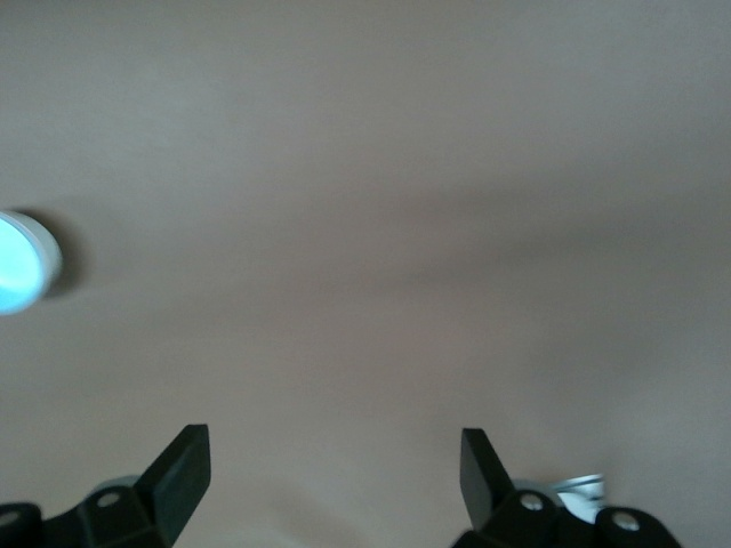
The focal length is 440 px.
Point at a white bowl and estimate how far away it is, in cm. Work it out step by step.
Position in the image: (29, 248)
Opposite edges: (30, 218), (30, 305)
Size in the image = 305 - 218 = 87 px
Actual size ≈ 10.7 cm
Depth = focal length * actual size / size in the image = 440 * 10.7 / 87 = 54.1 cm
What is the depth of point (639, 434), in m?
0.70
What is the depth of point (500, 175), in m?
0.56
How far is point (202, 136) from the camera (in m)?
0.53
